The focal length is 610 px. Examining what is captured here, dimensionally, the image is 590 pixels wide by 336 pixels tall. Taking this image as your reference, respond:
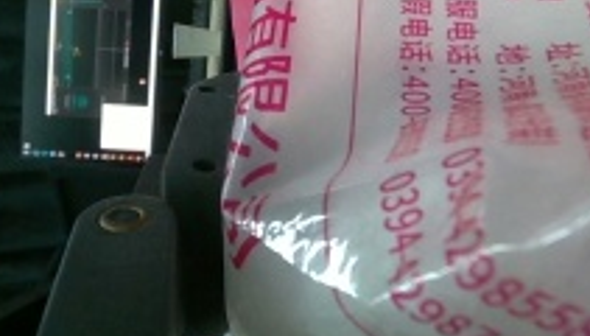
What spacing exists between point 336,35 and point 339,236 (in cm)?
3.4

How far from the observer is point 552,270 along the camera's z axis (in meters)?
0.07

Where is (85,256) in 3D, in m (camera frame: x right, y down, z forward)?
(-0.026, 0.011, 0.074)

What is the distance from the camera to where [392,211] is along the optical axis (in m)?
0.07

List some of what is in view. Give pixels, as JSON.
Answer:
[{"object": "bag", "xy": [555, 127]}]

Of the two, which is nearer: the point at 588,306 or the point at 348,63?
the point at 588,306

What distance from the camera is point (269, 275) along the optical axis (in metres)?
0.08

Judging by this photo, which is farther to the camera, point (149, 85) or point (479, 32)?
point (149, 85)

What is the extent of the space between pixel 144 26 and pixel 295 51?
1.69m

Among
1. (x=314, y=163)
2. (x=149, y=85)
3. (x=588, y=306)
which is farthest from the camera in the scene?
(x=149, y=85)

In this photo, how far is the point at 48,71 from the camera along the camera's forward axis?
168.9 centimetres

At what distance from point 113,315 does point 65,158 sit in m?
1.79

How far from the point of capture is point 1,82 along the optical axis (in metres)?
1.96

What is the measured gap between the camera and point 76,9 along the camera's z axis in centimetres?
166.7

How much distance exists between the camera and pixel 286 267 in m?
0.08

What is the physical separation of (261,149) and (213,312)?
2.3 cm

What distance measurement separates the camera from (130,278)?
2.74 inches

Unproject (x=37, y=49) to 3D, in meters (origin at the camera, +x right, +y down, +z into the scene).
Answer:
(-0.727, -0.336, 1.677)
